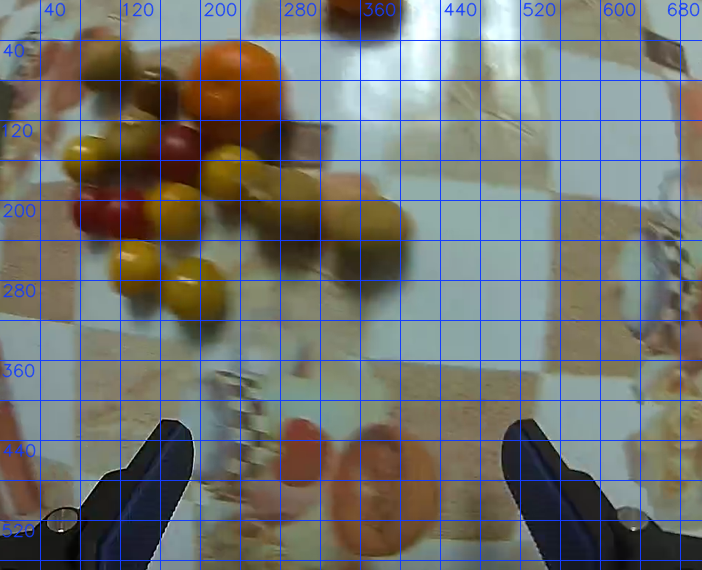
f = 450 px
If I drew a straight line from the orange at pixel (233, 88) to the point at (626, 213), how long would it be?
151 millimeters

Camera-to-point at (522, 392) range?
149 millimeters

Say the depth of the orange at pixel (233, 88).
140 millimeters

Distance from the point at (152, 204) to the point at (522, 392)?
149 millimeters

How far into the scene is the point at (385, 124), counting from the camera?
164 millimeters

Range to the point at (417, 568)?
147 millimeters

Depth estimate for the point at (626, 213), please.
150 millimeters

